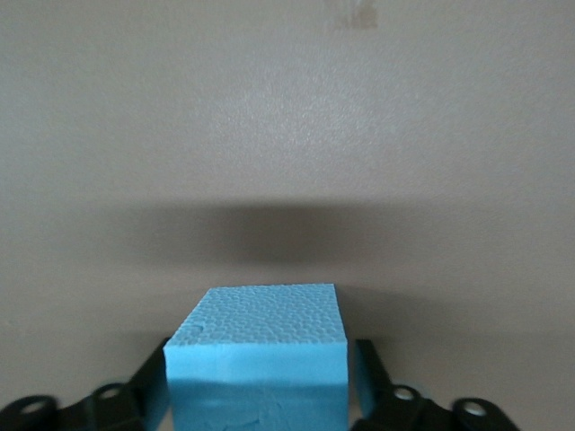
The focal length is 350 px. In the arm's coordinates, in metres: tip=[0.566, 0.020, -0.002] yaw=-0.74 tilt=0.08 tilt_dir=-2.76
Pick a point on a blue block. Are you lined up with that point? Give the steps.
Blue block: at (256, 359)
Where the gripper would land: (268, 348)
Gap right in the picture ≈ 0.002 m
Gap up in the picture ≈ 0.026 m (as if seen from straight overhead; perspective puts the point's pixel below the landing spot)
Picture right, in the arm's axes = (cos(yaw), sin(yaw)) = (cos(-0.74), sin(-0.74)) = (0.738, -0.674)
Picture up, in the arm's axes = (-sin(yaw), cos(yaw)) = (0.674, 0.738)
Move = gap right · picture right + gap up · picture up = 0.002 · (0.738, -0.674) + 0.026 · (0.674, 0.738) = (0.019, 0.018) m
Goal = tip + move = (0.566, 0.020) + (0.019, 0.018) = (0.585, 0.038) m
Length of the move = √(0.019² + 0.018²) = 0.026 m
Lined up (within 0.02 m)? 0.026 ≥ 0.02, so no
